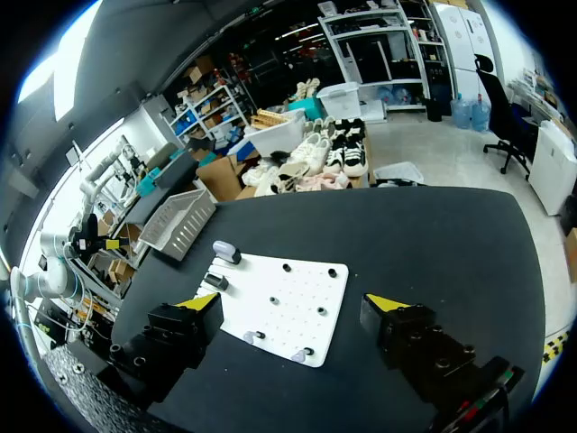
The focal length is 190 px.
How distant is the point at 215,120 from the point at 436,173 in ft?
12.979

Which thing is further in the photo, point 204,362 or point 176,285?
point 176,285

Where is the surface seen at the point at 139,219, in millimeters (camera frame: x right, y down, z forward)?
(-1272, -57, 1205)

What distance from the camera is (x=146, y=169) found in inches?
48.22

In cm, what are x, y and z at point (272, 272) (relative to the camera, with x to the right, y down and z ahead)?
(-3.5, 8.2, 32.8)

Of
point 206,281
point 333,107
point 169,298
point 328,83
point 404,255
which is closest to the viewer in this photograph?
point 404,255

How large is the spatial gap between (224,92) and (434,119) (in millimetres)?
3607

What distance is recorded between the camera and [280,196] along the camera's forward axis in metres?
0.489

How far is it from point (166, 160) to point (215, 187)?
2.196m

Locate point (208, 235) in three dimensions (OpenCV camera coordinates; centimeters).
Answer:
(-24.1, 2.7, 51.0)

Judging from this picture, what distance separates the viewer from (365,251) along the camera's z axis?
0.953 ft

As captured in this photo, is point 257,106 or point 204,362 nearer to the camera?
point 204,362

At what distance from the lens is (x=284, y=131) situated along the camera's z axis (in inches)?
43.28

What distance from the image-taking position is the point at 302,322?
248 mm

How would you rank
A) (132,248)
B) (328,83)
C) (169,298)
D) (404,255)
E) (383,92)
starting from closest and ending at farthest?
(404,255)
(169,298)
(383,92)
(132,248)
(328,83)

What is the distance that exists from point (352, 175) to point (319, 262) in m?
0.586

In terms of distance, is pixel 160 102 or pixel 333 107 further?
pixel 160 102

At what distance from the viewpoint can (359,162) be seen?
30.67 inches

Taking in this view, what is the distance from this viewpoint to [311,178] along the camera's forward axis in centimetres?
80.5

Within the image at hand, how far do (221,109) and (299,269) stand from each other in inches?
162.08

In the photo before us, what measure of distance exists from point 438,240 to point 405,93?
2934 millimetres

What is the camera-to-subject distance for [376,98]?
90.46 inches

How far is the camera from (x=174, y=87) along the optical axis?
10.162ft
